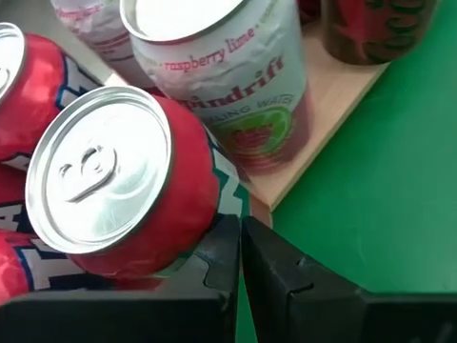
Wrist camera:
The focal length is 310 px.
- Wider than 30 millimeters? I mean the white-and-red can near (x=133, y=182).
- yes
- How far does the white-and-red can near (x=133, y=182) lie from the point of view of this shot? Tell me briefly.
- The camera sees the white-and-red can near (x=133, y=182) at a depth of 87 millimeters.
